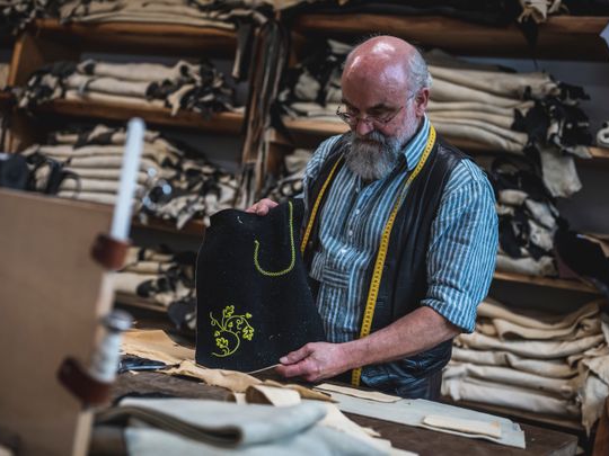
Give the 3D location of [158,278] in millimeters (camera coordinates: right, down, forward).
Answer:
(-693, 241, 3805)

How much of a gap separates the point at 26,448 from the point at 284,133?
270 cm

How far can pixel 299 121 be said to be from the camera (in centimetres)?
356

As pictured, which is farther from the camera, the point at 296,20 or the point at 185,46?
the point at 185,46

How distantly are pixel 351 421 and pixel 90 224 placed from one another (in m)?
0.71

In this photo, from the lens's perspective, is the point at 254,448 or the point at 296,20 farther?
the point at 296,20

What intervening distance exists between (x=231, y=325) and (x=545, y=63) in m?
2.10

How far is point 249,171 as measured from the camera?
3.61 metres

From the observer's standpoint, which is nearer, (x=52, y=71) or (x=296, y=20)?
(x=296, y=20)

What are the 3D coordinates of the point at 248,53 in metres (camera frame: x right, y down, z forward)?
(-0.26, -0.81, 3.70)

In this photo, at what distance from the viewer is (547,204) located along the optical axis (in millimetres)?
3173

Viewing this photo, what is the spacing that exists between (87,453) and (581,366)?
2348mm

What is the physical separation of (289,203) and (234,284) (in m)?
0.33

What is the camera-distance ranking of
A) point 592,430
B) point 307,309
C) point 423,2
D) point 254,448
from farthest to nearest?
point 423,2
point 592,430
point 307,309
point 254,448

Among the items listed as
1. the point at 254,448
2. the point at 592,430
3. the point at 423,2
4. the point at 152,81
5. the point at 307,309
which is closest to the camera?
the point at 254,448

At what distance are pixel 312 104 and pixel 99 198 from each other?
125 cm

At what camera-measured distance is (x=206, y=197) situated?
371 centimetres

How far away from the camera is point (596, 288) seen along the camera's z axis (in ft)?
9.78

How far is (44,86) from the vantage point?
423cm

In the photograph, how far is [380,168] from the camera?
2.36 metres

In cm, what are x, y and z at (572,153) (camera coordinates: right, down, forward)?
(102, -28, 305)

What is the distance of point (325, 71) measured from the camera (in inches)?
141

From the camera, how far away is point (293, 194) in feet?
11.4
